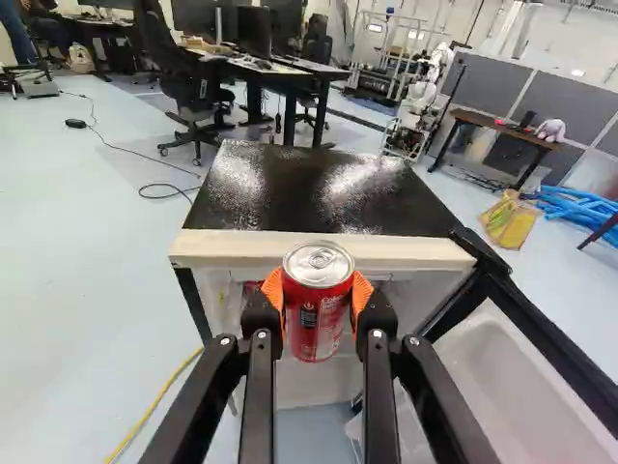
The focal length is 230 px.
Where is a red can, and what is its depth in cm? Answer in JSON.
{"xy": [319, 268], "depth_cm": 13.4}
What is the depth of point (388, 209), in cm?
42.3
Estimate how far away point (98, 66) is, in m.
3.660
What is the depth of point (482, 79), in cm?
253.5
